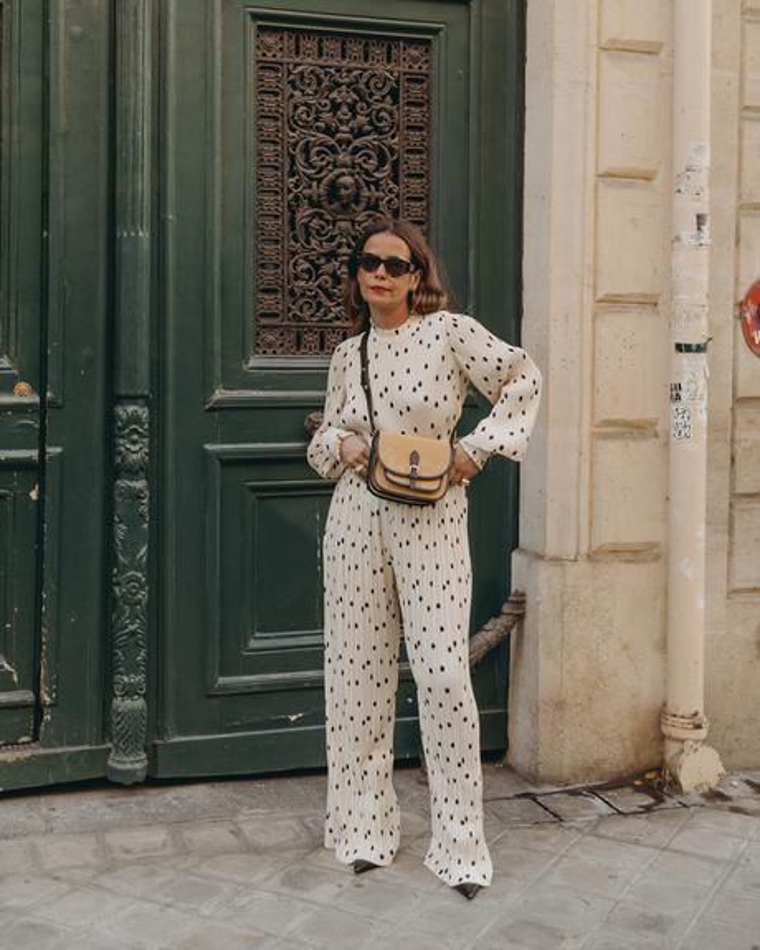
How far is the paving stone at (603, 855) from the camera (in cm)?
460.5
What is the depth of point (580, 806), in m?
5.090
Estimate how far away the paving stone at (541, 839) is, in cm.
473.4
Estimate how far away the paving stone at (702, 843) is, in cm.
471.5
